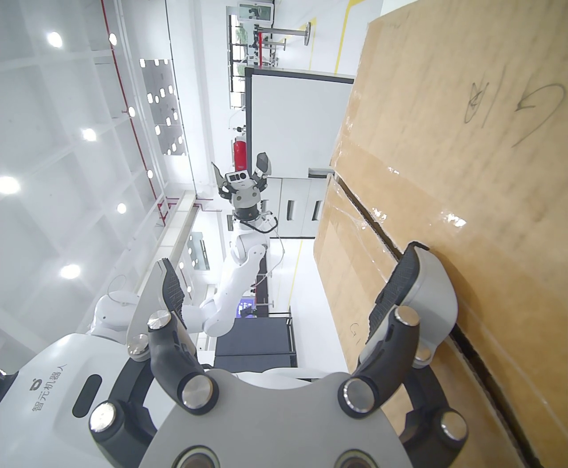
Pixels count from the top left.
pixel (160,157) distance from lens	5.79 meters
pixel (220,89) distance to camera	4.78 meters
pixel (139,83) distance to camera	4.64 meters
pixel (145,182) camera range	5.42 meters
depth diff pixel (194,127) - pixel (231,40)	1.15 meters
distance from camera to pixel (99,217)	4.09 meters
